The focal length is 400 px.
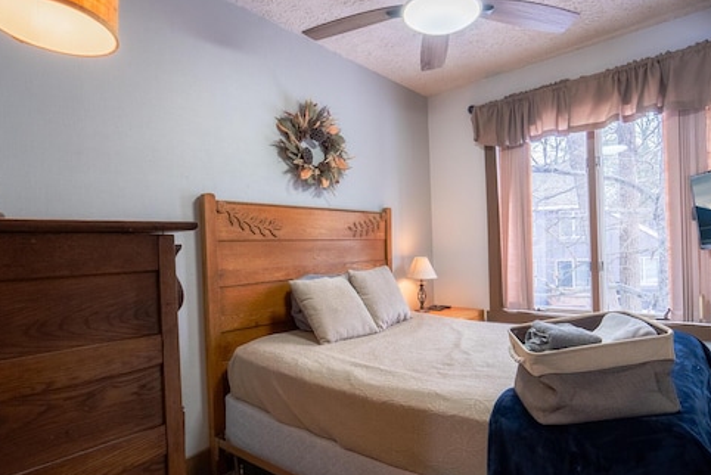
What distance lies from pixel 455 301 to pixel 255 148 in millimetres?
2325

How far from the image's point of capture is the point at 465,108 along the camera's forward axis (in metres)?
3.73

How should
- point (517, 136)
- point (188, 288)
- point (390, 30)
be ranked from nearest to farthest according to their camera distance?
point (188, 288)
point (390, 30)
point (517, 136)

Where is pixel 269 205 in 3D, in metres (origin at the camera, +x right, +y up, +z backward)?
(-0.53, 0.20, -2.59)

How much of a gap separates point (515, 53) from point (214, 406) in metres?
3.26

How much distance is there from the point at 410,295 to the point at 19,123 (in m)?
2.85

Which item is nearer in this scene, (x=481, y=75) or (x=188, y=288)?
(x=188, y=288)

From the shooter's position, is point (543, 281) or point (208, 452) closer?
point (208, 452)

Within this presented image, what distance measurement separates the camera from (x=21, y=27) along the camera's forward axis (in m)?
1.03

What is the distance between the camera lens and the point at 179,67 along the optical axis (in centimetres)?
231

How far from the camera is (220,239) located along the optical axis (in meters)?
2.36

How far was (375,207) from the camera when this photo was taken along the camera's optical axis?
3.41m

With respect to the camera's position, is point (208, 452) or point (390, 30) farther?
point (390, 30)

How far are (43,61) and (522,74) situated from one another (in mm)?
3201

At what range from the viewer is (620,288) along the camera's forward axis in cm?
288

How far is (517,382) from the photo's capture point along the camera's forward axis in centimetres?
123

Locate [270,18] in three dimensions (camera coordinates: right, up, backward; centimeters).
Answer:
(-54, 143, -271)

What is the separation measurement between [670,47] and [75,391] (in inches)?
143

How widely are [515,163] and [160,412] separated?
323cm

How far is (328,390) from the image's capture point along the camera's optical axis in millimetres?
1689

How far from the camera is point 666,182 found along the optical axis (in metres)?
2.63

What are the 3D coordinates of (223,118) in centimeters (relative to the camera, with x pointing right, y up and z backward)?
(-77, 70, -248)

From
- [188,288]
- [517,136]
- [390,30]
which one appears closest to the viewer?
[188,288]
